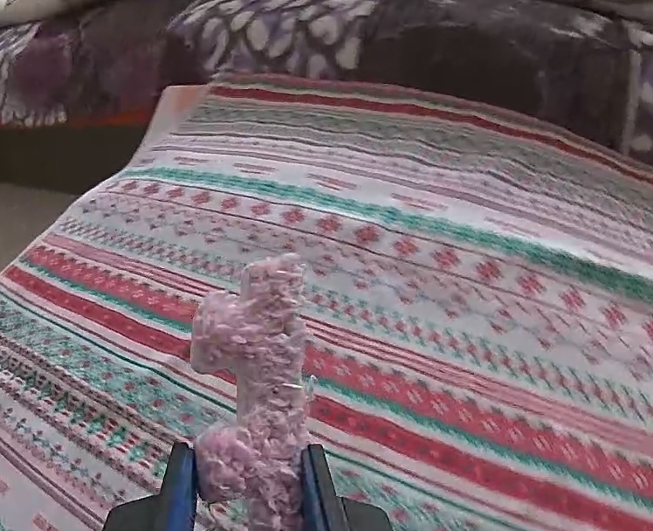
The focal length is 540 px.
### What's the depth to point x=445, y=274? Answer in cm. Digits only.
33.8

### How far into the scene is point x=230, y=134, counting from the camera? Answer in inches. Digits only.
20.4

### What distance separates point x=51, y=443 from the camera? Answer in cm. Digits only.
28.2

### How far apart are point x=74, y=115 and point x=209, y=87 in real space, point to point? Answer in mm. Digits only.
321

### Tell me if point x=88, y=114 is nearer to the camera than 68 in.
yes

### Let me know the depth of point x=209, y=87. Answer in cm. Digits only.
60.2

